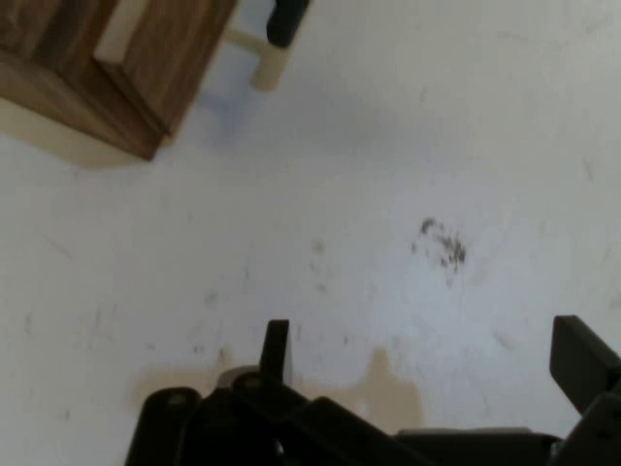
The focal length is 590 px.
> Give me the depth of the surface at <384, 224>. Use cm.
Maybe 38.3 cm.
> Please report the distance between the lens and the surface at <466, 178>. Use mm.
It's 388 mm away.
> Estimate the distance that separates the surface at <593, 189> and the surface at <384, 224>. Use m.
It's about 0.136 m.
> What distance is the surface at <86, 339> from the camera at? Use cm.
37.5 cm.
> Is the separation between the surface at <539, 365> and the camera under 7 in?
no
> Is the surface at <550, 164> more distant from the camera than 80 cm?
no
